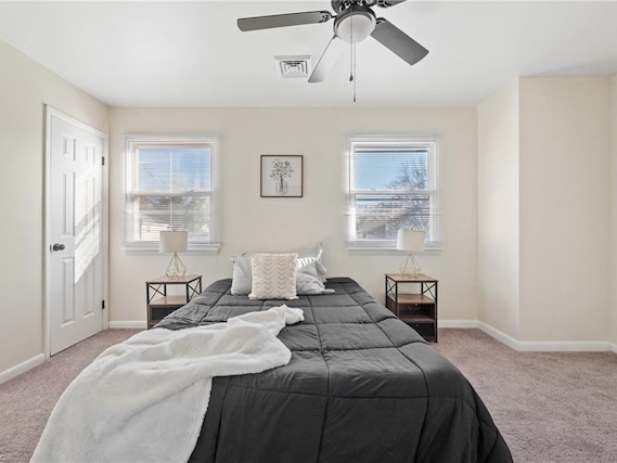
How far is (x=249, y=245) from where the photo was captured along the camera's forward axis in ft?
12.6

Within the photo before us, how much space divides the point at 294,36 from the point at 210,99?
4.89ft

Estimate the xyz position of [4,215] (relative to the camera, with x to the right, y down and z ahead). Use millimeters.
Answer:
(-2281, -122, 2566)

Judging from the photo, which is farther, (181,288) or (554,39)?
(181,288)

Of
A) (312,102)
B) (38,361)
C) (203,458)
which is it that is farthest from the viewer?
(312,102)

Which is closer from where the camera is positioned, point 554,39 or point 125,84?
point 554,39

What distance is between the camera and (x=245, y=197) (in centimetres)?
384

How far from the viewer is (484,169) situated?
3.69 metres

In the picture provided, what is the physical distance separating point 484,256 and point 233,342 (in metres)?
3.18

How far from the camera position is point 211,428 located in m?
1.25

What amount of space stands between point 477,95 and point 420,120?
0.62 meters

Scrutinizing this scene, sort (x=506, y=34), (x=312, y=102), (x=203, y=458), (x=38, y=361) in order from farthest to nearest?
(x=312, y=102) → (x=38, y=361) → (x=506, y=34) → (x=203, y=458)

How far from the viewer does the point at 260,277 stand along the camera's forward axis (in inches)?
113

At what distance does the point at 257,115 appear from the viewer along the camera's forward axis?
3836mm

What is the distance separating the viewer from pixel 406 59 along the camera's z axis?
205 cm

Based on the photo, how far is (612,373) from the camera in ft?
8.53

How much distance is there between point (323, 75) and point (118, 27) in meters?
1.46

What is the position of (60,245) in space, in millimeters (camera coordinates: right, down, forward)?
(-2264, 129, 3105)

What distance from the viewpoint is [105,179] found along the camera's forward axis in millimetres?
3773

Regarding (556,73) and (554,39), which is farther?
(556,73)

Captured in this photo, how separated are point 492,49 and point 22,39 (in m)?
3.59

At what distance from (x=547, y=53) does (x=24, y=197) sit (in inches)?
173

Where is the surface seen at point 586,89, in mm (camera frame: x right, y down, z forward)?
(2625, -1342, 3122)
